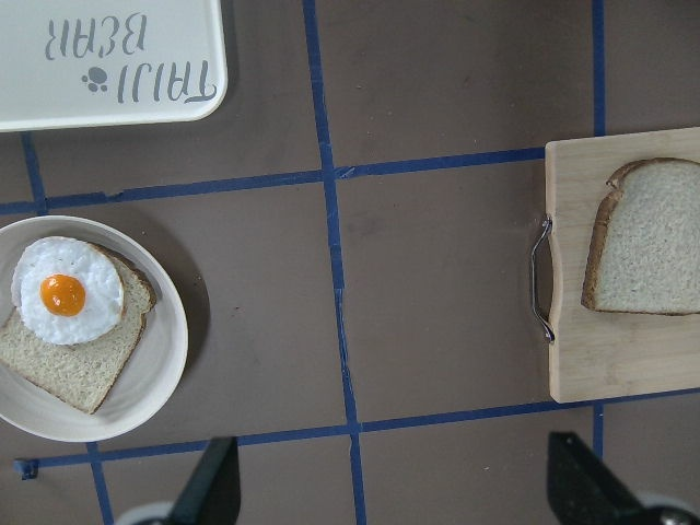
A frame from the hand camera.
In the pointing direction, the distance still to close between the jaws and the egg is 26 cm.
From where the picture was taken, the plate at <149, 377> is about 46 cm away.
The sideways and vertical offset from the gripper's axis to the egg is 25 cm to the left and 1 cm up.
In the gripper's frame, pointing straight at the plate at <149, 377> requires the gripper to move down.
